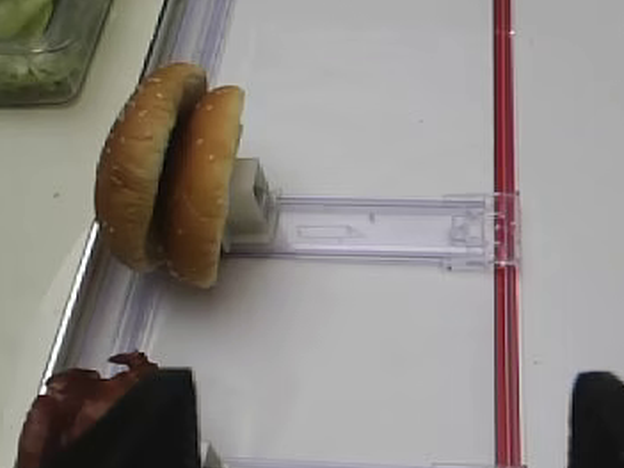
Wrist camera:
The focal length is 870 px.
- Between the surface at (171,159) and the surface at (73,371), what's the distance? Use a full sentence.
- As the crow flies, the surface at (171,159) to the surface at (73,371) is 3.5 inches.
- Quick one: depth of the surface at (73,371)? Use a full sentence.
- The surface at (73,371) lies at roughly 13.1 inches from the camera.
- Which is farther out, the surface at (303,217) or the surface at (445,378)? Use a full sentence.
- Ranking the surface at (303,217) and the surface at (445,378) by depth, the farther comes out as the surface at (303,217).
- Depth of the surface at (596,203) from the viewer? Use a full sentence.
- From the lens, the surface at (596,203) is about 15.7 inches away.
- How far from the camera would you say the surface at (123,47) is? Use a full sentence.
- The estimated depth of the surface at (123,47) from the camera is 19.6 inches.
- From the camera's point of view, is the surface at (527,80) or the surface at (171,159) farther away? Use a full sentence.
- For the surface at (171,159) versus the surface at (527,80), the deeper object is the surface at (527,80).
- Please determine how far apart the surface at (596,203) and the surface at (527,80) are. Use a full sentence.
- The surface at (596,203) and the surface at (527,80) sit about 3.4 inches from each other.
